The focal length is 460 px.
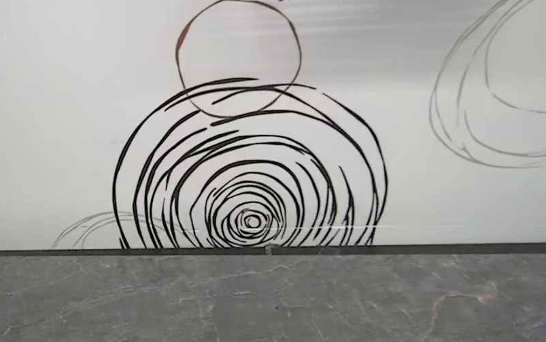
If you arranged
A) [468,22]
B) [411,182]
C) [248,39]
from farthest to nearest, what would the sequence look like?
[411,182] > [468,22] > [248,39]

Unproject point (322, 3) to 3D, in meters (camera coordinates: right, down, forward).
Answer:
(0.039, -0.144, 0.445)

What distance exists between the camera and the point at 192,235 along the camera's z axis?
559 millimetres

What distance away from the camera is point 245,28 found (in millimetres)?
442

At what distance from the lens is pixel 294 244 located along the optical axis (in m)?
0.589

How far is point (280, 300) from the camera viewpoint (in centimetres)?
48.7

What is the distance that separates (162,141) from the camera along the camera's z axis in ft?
1.603

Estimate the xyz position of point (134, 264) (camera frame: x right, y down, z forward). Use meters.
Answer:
(-0.160, 0.101, 0.503)

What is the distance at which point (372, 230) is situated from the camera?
23.50 inches

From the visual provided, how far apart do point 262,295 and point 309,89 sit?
0.204 meters

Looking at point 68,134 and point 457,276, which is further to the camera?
point 457,276

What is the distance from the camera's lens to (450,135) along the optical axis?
545 millimetres

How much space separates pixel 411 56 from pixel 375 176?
13.0cm

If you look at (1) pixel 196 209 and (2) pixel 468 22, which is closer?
(2) pixel 468 22

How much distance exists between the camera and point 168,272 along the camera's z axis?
499 millimetres

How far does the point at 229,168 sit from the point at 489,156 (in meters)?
0.276

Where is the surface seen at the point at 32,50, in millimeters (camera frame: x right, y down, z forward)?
(-238, -113, 411)

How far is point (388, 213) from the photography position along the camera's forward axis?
588 millimetres

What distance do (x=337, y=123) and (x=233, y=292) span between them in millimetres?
200

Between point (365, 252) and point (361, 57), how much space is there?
8.24 inches

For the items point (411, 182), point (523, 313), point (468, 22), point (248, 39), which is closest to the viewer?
point (248, 39)

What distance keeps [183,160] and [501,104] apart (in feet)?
1.068

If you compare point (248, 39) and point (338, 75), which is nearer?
point (248, 39)
